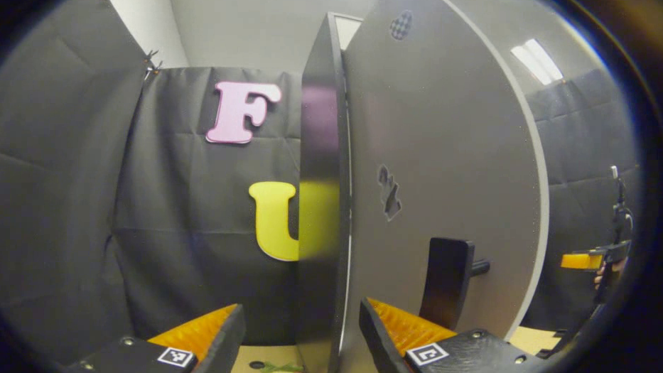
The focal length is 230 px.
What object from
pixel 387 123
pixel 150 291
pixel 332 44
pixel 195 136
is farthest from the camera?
pixel 195 136

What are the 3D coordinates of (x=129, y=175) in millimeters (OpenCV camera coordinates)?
(-748, -55, 600)

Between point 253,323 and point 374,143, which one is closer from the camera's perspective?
point 374,143

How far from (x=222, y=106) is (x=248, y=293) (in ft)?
2.89

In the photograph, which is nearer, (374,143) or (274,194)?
(374,143)

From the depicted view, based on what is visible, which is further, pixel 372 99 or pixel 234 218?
pixel 234 218

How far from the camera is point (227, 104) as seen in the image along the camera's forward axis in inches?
33.50

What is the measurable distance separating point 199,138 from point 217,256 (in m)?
0.52

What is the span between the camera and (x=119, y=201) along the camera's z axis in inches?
21.90

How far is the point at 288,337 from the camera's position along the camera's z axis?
2.413 ft

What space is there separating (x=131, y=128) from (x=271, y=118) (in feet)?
2.05

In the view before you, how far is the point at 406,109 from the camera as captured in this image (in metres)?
0.24

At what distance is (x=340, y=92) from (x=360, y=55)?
0.09 m

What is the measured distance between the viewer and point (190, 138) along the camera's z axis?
755 millimetres

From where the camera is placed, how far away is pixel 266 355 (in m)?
0.64

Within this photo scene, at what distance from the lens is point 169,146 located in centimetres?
70.7

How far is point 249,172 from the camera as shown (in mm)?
814

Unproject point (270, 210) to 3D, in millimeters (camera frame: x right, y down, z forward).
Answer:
(-217, 98, 783)

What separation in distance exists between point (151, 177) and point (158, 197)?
0.10 meters

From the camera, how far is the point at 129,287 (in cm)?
49.2

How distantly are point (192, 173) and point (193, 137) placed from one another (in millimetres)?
173

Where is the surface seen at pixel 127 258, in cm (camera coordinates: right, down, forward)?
(-71.3, 29.7, 52.3)

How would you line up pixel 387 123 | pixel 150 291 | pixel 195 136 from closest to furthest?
pixel 387 123
pixel 150 291
pixel 195 136
